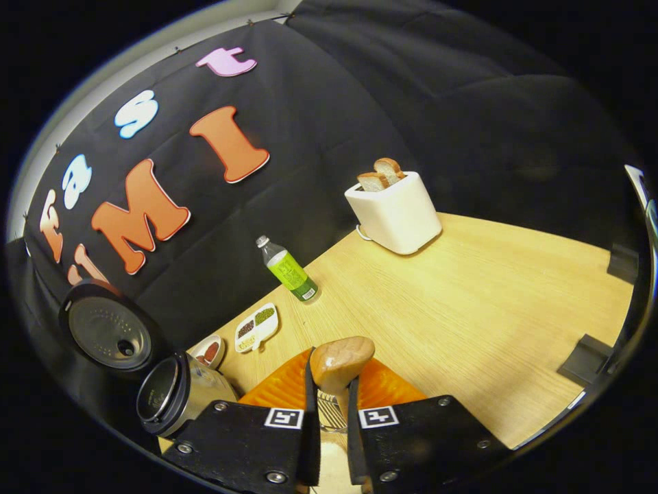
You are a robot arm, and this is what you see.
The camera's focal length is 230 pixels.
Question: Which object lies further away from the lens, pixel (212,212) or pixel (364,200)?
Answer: Pixel (212,212).

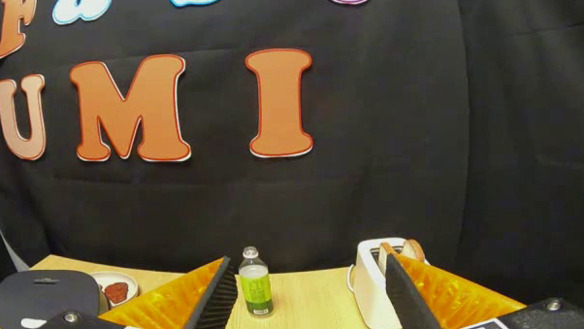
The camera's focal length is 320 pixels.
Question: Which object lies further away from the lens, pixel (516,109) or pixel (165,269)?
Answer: Pixel (165,269).

